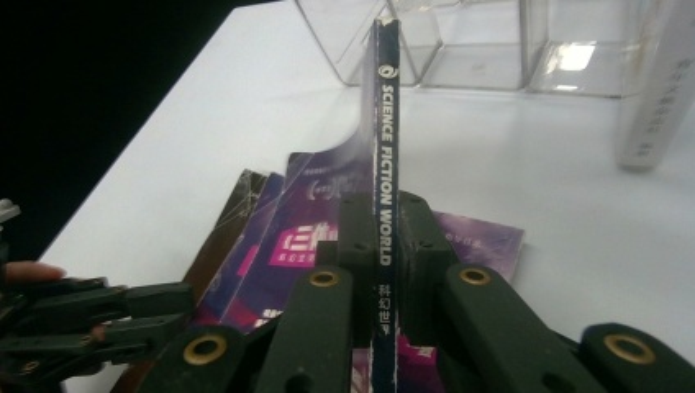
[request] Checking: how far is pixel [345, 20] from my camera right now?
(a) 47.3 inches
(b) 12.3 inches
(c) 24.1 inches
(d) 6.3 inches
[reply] b
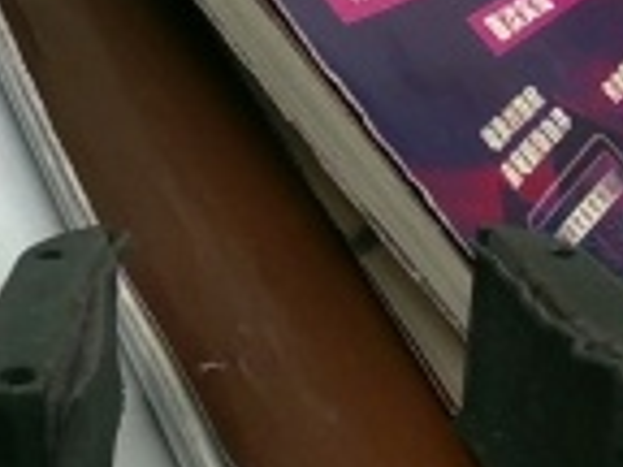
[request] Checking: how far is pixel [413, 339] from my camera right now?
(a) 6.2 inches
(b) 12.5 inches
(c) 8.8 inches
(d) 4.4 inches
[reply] a
